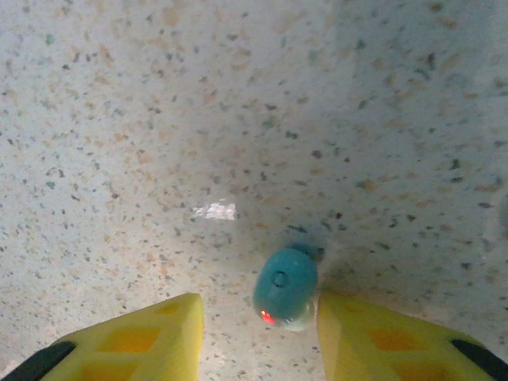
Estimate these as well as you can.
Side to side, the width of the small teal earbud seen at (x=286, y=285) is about 1.6 cm.
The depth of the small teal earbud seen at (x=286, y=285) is 8.2 cm.
